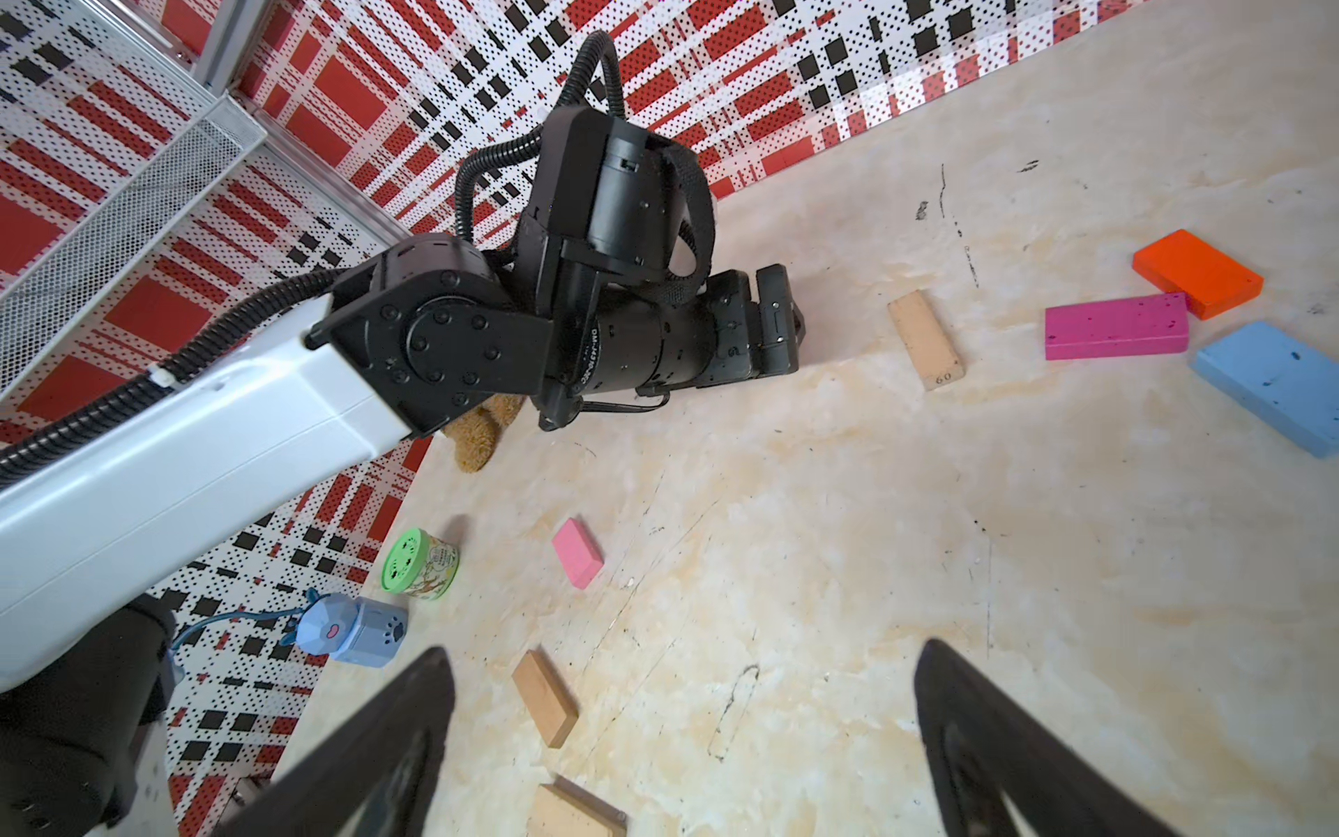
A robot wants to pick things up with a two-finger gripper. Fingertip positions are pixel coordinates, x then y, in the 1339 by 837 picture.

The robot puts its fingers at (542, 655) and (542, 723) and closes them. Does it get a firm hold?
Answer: No

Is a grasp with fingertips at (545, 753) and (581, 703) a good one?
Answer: Yes

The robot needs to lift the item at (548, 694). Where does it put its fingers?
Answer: [[528, 724], [564, 667]]

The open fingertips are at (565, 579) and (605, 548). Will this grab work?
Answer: Yes

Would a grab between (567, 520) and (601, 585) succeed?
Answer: Yes

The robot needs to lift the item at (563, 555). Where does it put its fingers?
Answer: [[562, 575], [598, 531]]

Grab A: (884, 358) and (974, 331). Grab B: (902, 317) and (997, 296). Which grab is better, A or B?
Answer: A

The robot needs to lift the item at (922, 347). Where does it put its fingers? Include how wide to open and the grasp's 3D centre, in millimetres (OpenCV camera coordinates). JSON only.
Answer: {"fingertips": [[892, 357], [960, 326]], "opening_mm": 47, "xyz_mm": [184, -46, 342]}

